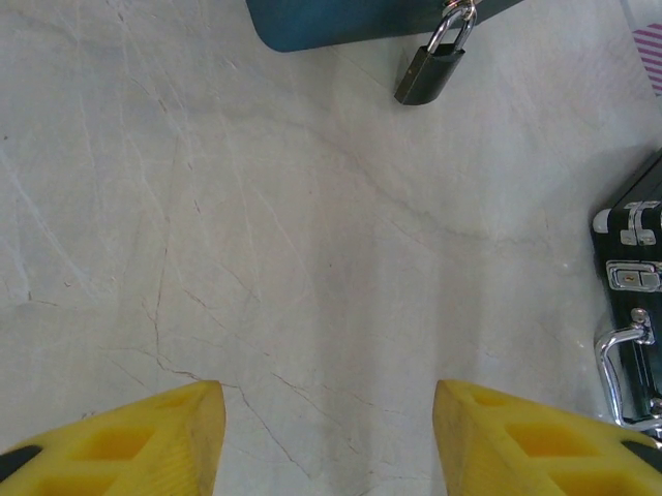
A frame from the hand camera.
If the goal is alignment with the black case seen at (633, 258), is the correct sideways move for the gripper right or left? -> right
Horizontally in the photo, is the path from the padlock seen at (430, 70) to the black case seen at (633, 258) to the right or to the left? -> right
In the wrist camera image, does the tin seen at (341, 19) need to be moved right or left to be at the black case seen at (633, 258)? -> right
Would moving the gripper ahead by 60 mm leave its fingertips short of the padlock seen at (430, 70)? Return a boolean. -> true
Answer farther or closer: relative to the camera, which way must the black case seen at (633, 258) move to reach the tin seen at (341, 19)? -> closer
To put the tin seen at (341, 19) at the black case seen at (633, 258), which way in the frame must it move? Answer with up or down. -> down
